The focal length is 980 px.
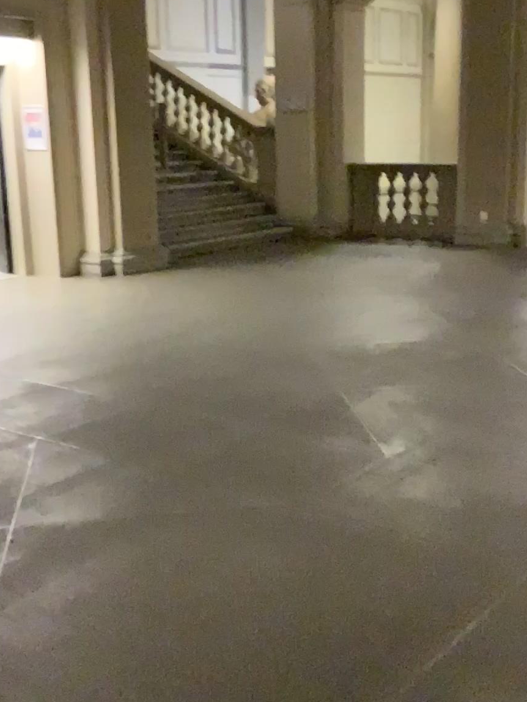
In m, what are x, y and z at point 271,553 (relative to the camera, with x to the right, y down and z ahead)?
(0.03, 0.74, 3.60)

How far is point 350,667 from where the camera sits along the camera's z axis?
284cm

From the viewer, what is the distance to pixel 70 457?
4628mm

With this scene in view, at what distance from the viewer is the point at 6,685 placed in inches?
110

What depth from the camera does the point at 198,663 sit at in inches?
114

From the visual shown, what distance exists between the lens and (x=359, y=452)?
4.63m

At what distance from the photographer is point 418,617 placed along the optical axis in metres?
3.11

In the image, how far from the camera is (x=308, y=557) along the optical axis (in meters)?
3.56

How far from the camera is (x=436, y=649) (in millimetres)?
2916

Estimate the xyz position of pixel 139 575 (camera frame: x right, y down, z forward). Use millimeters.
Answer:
(-433, 787, 3435)

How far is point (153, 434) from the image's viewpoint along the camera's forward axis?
495cm

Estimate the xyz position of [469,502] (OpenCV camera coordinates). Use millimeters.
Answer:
(842, 624, 4013)
